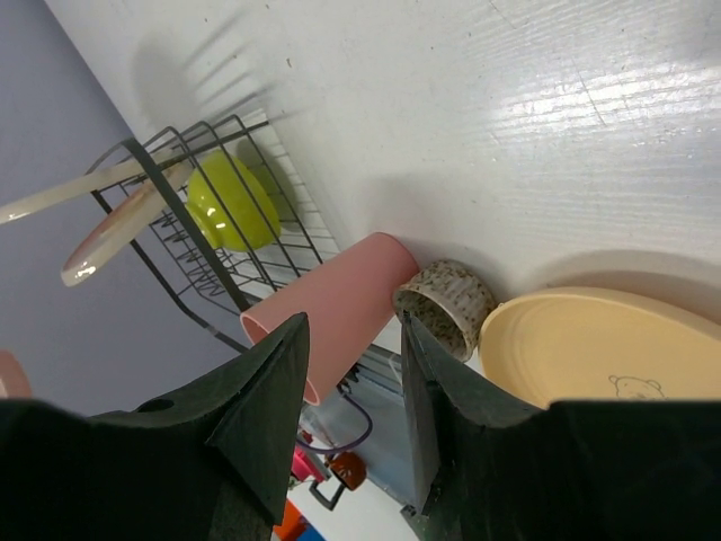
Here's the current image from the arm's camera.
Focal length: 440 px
Out of point x=363, y=136 and point x=314, y=499, the one further from the camera is point x=314, y=499.
For point x=215, y=484 versus point x=331, y=74, closer to the camera is point x=215, y=484.
From the viewpoint of this photo, point x=524, y=357 is 30.8 centimetres away.
Checking point x=359, y=524 against point x=385, y=140, the one with less depth is point x=385, y=140.
Going straight from point x=215, y=484 to point x=359, y=524 covers 197.6 centimetres.
